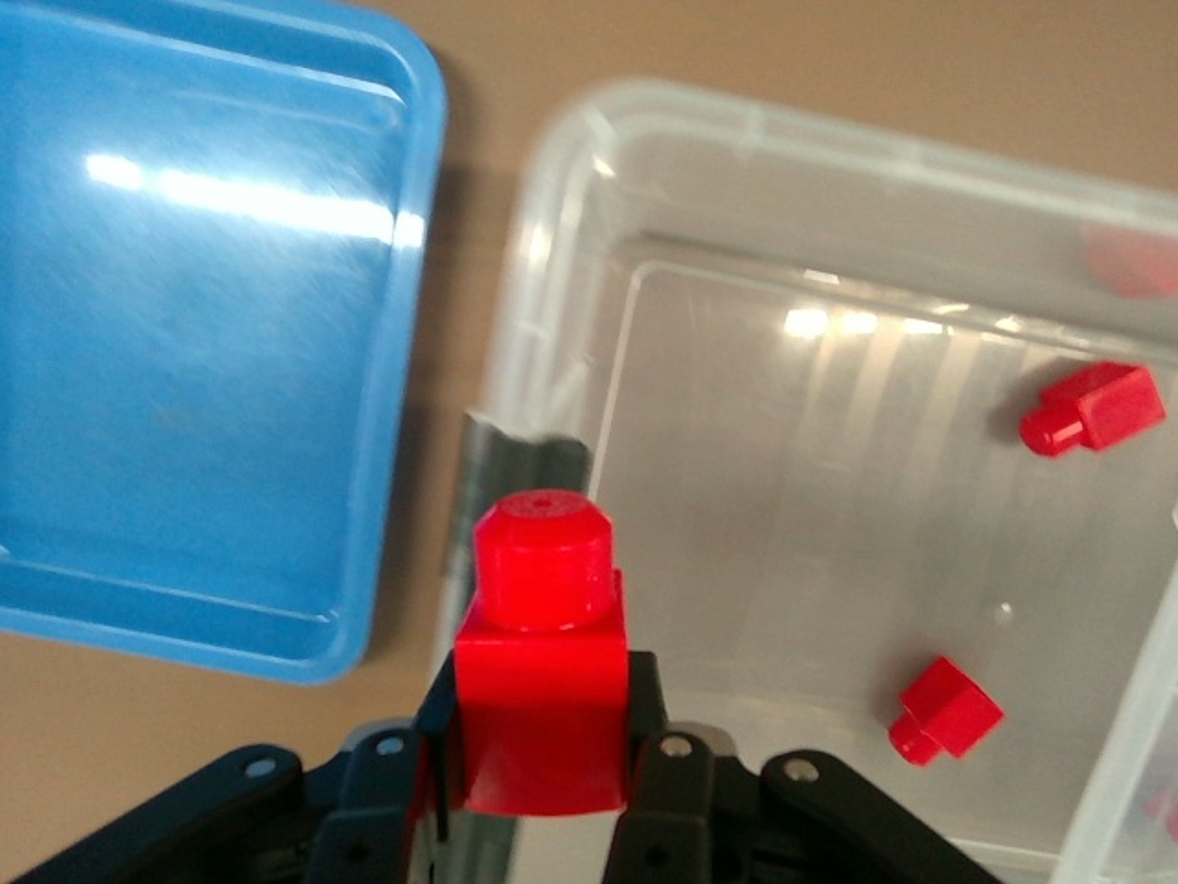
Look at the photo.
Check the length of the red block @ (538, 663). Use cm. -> 6.1cm.
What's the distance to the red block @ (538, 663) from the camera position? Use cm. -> 12.9cm.
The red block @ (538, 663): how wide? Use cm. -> 3.1cm.
